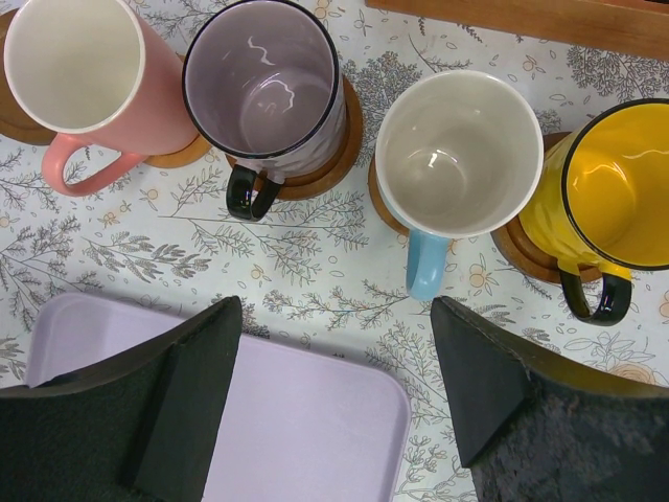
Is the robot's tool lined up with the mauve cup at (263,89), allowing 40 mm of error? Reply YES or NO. NO.
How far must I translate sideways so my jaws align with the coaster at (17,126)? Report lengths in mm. Left by 262 mm.
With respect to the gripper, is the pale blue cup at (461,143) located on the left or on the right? Right.
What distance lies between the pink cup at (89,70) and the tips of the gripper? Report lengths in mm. 233 mm.
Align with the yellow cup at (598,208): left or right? Right.
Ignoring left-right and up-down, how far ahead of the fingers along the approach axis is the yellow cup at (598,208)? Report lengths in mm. 127 mm.
